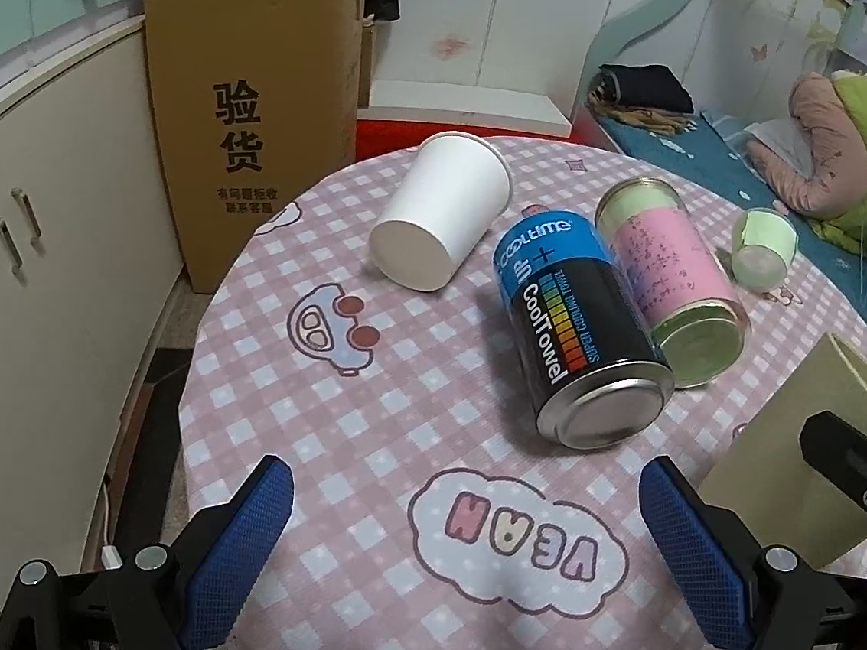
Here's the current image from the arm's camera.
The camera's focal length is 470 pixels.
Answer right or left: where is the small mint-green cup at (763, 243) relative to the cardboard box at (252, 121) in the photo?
Right.
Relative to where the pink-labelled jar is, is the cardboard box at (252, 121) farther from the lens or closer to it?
Farther.
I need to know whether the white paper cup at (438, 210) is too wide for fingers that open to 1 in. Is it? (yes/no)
Yes.
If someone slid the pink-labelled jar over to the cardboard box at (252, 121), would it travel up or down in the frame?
Up.
